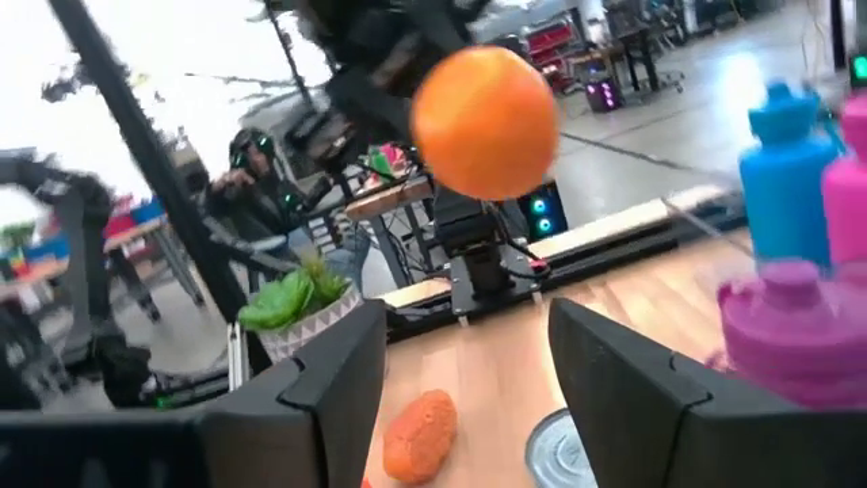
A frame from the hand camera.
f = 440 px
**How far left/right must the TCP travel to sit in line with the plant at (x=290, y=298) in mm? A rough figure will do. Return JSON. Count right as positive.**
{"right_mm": -175}

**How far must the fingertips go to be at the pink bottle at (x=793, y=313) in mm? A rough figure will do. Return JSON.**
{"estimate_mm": 129}

